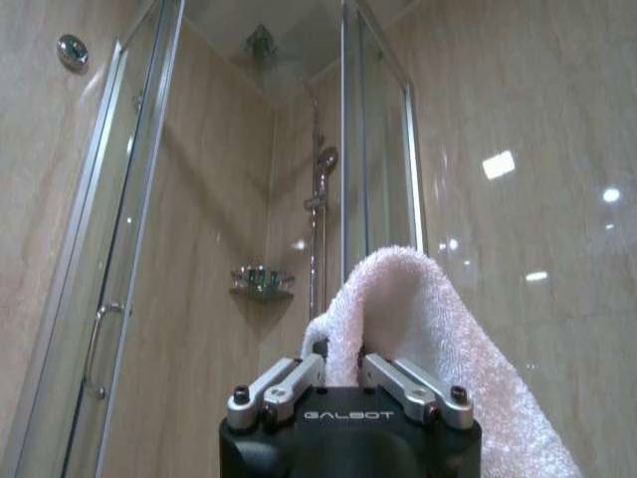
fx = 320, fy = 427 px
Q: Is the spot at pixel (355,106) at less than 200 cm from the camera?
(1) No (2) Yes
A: (2)
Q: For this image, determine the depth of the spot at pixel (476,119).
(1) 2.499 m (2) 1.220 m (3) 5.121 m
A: (2)
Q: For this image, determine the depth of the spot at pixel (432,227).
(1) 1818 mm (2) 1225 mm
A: (2)
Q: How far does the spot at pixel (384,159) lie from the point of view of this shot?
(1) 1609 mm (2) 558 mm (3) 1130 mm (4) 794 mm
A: (3)
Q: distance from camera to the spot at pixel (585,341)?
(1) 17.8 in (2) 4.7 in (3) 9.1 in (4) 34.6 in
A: (4)
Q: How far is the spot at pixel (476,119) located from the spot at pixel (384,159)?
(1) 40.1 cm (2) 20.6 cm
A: (1)
